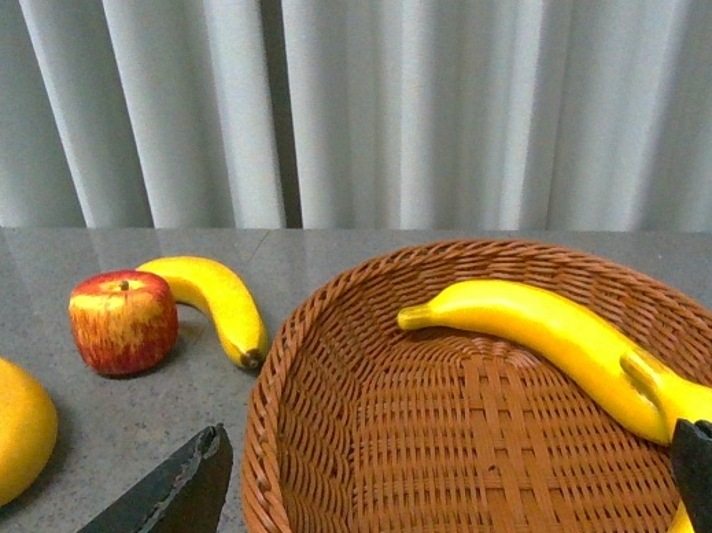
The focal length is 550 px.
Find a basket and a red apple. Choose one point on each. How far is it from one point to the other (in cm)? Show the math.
Basket: pixel (439, 485), depth ≈ 27.8 cm
Red apple: pixel (122, 310), depth ≈ 35.5 cm
Difference in the image plane ≈ 21.9 cm
Depth difference = 35.5 − 27.8 = 7.7 cm
Total distance = √(difference in the image plane² + depth difference²) = √(21.9² + 7.7²) = 23.2 cm
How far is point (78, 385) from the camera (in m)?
0.370
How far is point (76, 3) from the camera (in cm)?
53.6
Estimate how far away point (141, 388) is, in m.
0.366
